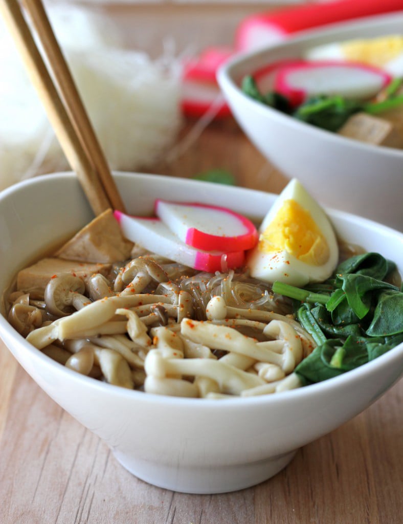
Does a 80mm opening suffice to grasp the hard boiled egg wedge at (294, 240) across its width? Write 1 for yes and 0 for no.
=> 1
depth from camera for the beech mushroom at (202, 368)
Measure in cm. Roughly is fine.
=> It's 32cm away.
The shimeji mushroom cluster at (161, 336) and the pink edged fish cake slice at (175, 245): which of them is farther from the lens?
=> The pink edged fish cake slice, it's more distant.
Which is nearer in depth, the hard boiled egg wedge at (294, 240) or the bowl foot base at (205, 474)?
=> The bowl foot base, I think.
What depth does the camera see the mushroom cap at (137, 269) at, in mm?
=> I'd say 375mm.
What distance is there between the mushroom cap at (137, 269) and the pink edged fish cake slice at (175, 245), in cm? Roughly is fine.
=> About 3cm, straight-line.
